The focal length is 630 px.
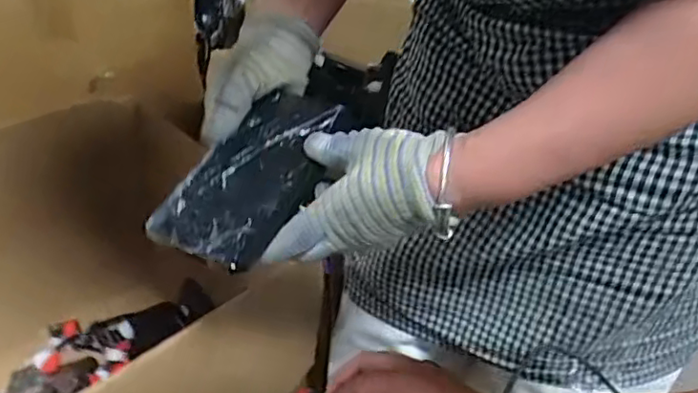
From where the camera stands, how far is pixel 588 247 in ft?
1.847

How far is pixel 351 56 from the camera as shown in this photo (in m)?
1.637

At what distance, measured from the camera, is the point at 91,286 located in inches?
42.06

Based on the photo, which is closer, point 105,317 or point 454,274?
point 454,274

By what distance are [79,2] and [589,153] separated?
1116 millimetres

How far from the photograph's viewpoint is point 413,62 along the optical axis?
63.7cm

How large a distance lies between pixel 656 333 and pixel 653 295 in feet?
0.261

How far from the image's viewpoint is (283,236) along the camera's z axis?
0.433 metres

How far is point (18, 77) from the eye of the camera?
116.1 centimetres

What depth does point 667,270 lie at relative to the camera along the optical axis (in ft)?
1.799

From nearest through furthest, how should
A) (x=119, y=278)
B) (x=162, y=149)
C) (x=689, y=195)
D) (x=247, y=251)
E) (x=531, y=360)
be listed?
(x=247, y=251), (x=689, y=195), (x=531, y=360), (x=162, y=149), (x=119, y=278)

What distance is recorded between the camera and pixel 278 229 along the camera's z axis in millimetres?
438

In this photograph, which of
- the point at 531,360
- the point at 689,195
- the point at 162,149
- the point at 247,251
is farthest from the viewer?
the point at 162,149

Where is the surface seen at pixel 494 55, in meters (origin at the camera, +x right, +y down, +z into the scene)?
(0.117, -0.113, 0.510)

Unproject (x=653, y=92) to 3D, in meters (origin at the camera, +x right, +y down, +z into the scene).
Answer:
(0.169, -0.058, 0.352)

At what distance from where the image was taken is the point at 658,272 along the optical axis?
21.69 inches

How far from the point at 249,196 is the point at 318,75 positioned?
0.924 metres

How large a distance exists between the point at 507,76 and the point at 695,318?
33.2cm

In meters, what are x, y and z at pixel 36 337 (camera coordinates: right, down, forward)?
(-0.524, 0.235, 1.051)

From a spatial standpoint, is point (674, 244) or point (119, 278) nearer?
point (674, 244)

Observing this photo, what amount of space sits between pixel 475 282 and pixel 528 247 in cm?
9.7

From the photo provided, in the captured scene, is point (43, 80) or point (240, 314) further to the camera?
point (43, 80)

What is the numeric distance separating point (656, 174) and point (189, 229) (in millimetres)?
355
